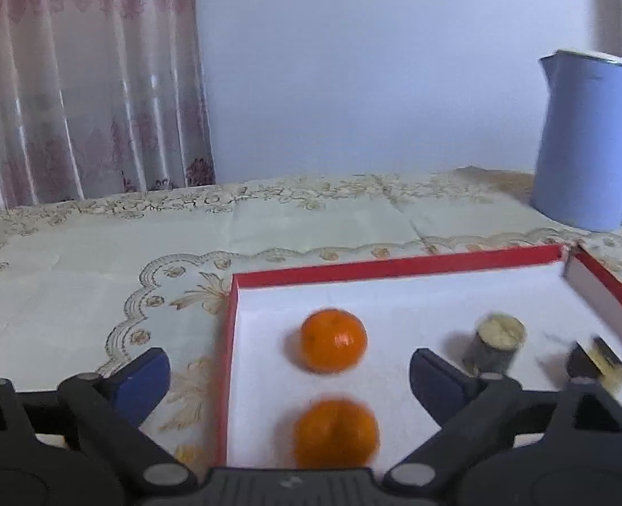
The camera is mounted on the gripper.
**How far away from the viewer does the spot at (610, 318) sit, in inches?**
11.5 in.

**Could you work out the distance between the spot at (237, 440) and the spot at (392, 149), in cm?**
106.1 cm.

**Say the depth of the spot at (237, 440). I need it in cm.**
22.2 cm.

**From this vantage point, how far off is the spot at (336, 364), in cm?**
25.7 cm.

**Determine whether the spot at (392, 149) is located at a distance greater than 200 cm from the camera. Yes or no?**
No.

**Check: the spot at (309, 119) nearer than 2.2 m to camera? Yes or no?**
Yes.

